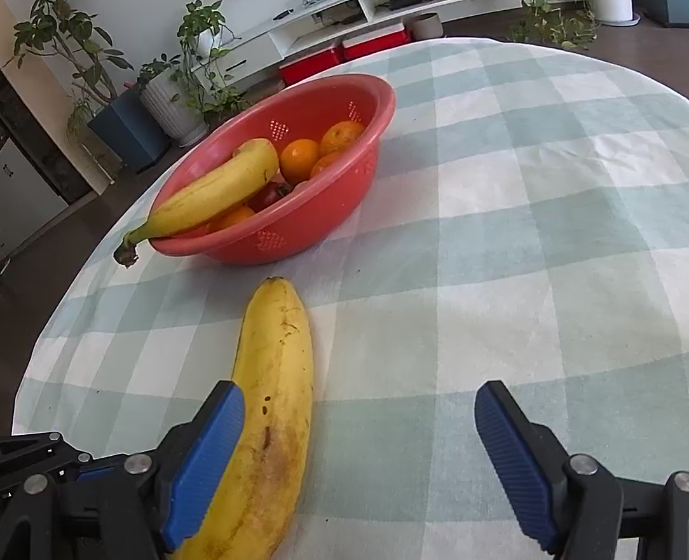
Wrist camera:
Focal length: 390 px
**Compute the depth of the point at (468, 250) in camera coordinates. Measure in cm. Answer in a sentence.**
The distance from the camera to the point at (468, 250) is 19.4 centimetres.

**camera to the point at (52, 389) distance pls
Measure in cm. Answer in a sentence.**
The point at (52, 389) appears at a camera distance of 29.1 centimetres.

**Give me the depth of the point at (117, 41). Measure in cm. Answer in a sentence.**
The point at (117, 41) is at a depth of 191.1 centimetres.

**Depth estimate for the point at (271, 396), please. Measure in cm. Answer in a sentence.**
The camera is separated from the point at (271, 396) by 15.0 centimetres.

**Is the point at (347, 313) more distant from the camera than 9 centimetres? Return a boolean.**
True

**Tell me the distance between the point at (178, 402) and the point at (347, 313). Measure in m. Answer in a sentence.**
Measured point to point, the point at (178, 402) and the point at (347, 313) are 0.118 metres apart.

